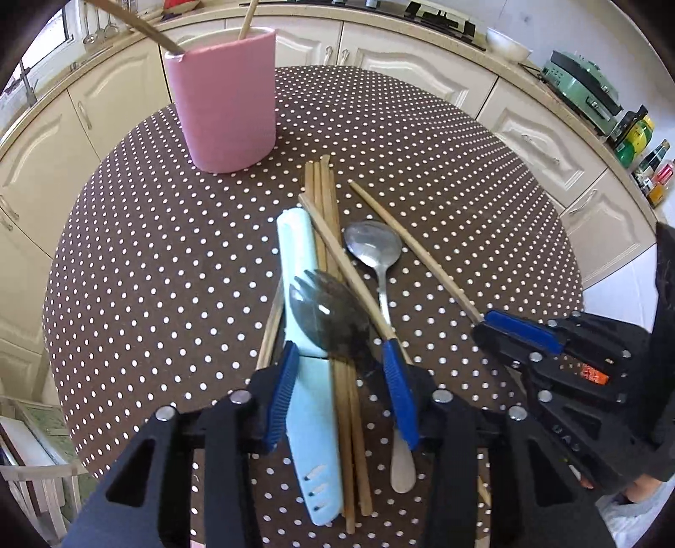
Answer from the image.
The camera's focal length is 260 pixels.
[request] For the surface at (x=151, y=317) and the surface at (x=470, y=295), whose distance to the camera is larger? Tell me briefly.
[reply] Farther: the surface at (x=470, y=295)
[request] For the surface at (x=363, y=474) and the surface at (x=487, y=389), whose distance to the camera is larger? Tell me briefly.
[reply] Farther: the surface at (x=487, y=389)
[request] For the surface at (x=317, y=134) and the surface at (x=382, y=240), whose distance to the camera is larger? Tell me briefly.
[reply] Farther: the surface at (x=317, y=134)
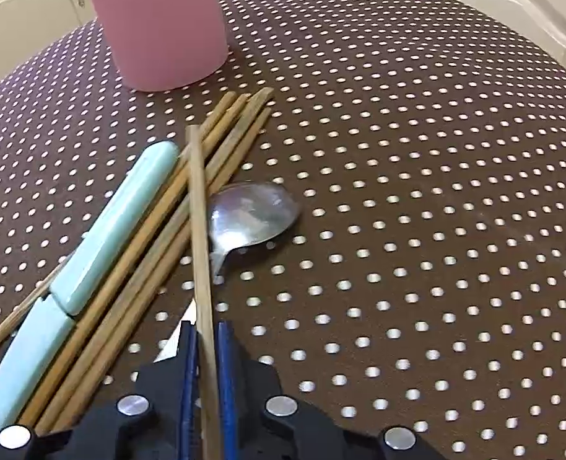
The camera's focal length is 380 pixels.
[request] For the surface at (x=465, y=83) and the surface at (x=131, y=190), whose distance to the camera is larger? Tell me briefly.
[reply] Farther: the surface at (x=465, y=83)
[request] For the surface at (x=214, y=242) and the surface at (x=474, y=175), whose distance to the camera is larger? Tell me briefly.
[reply] Farther: the surface at (x=474, y=175)
